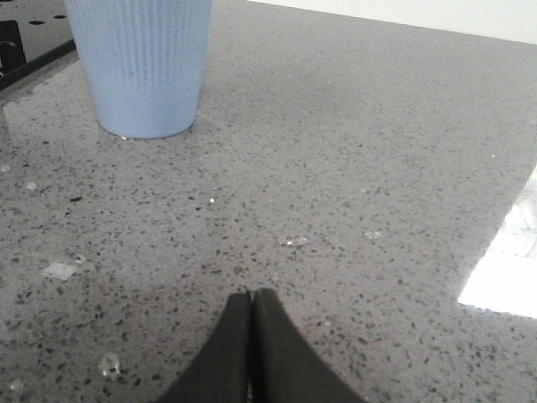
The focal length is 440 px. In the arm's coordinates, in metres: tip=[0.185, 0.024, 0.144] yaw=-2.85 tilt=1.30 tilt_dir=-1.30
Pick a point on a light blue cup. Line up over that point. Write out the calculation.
Light blue cup: pixel (140, 48)
Going straight down, the gripper lands at: (251, 385)
Gap right in the image ≈ -0.052 m
Gap up in the image ≈ 0.133 m
Image right, in the arm's axes = (cos(yaw), sin(yaw)) = (cos(-2.85), sin(-2.85)) = (-0.958, -0.287)
Image up, in the arm's axes = (-sin(yaw), cos(yaw)) = (0.287, -0.958)
Move = gap right · image right + gap up · image up = -0.052 · (-0.958, -0.287) + 0.133 · (0.287, -0.958) = (0.088, -0.112) m
New position = tip + move = (0.185, 0.024) + (0.088, -0.112) = (0.273, -0.088) m
Distance to move = √(0.088² + (-0.112)²) = 0.142 m
Already lined up (within 0.02 m)? 0.142 ≥ 0.02, so no
